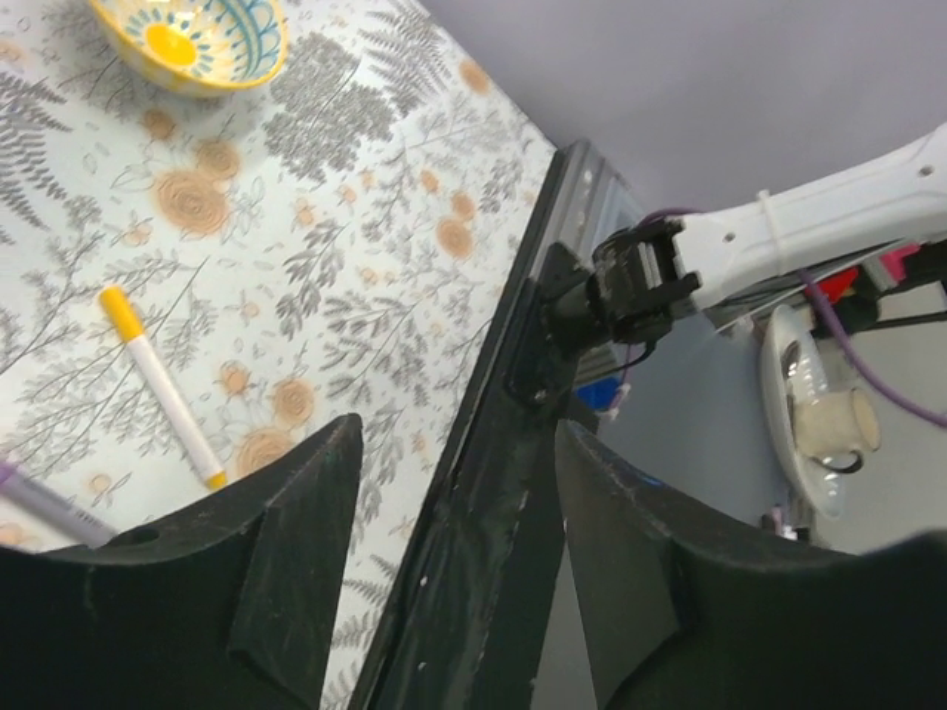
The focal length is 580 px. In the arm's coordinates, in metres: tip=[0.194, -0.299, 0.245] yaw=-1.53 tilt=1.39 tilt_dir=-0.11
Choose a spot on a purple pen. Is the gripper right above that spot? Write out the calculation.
Purple pen: pixel (31, 488)
Where the gripper would land: (199, 539)
Gap right in the image: about -0.080 m
Gap up in the image: about 0.012 m
Image right, in the arm's axes = (cos(yaw), sin(yaw)) = (cos(-1.53), sin(-1.53)) = (0.041, -0.999)
Image up, in the arm's axes = (-sin(yaw), cos(yaw)) = (0.999, 0.041)
Move = gap right * image right + gap up * image up = -0.080 * (0.041, -0.999) + 0.012 * (0.999, 0.041) = (0.009, 0.080) m
New position = tip + move = (0.194, -0.299) + (0.009, 0.080) = (0.203, -0.219) m
Length of the move = sqrt(0.009^2 + 0.080^2) = 0.081 m
Lined up (within 0.02 m)? 0.081 >= 0.02, so no
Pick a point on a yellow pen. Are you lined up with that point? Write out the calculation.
Yellow pen: pixel (129, 329)
Where the gripper would land: (199, 539)
Gap right in the image: about -0.060 m
Gap up in the image: about 0.102 m
Image right, in the arm's axes = (cos(yaw), sin(yaw)) = (cos(-1.53), sin(-1.53)) = (0.041, -0.999)
Image up, in the arm's axes = (-sin(yaw), cos(yaw)) = (0.999, 0.041)
Move = gap right * image right + gap up * image up = -0.060 * (0.041, -0.999) + 0.102 * (0.999, 0.041) = (0.099, 0.064) m
New position = tip + move = (0.194, -0.299) + (0.099, 0.064) = (0.293, -0.235) m
Length of the move = sqrt(0.099^2 + 0.064^2) = 0.118 m
Lined up (within 0.02 m)? 0.118 >= 0.02, so no
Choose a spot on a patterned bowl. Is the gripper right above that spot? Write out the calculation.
Patterned bowl: pixel (199, 48)
Where the gripper would land: (199, 539)
Gap right in the image: about -0.070 m
Gap up in the image: about 0.314 m
Image right, in the arm's axes = (cos(yaw), sin(yaw)) = (cos(-1.53), sin(-1.53)) = (0.041, -0.999)
Image up, in the arm's axes = (-sin(yaw), cos(yaw)) = (0.999, 0.041)
Move = gap right * image right + gap up * image up = -0.070 * (0.041, -0.999) + 0.314 * (0.999, 0.041) = (0.311, 0.083) m
New position = tip + move = (0.194, -0.299) + (0.311, 0.083) = (0.505, -0.216) m
Length of the move = sqrt(0.311^2 + 0.083^2) = 0.322 m
Lined up (within 0.02 m)? 0.322 >= 0.02, so no
